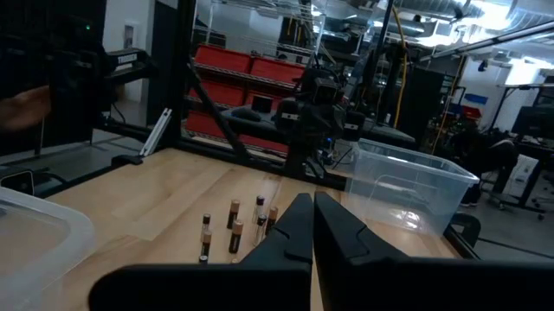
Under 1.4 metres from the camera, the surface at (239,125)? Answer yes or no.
yes
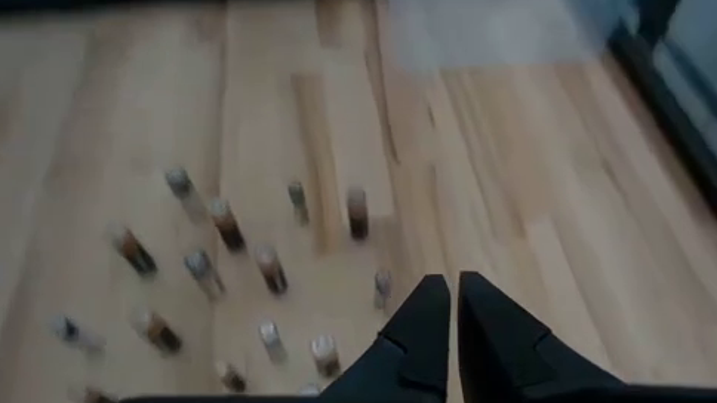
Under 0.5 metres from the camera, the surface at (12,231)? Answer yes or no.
yes
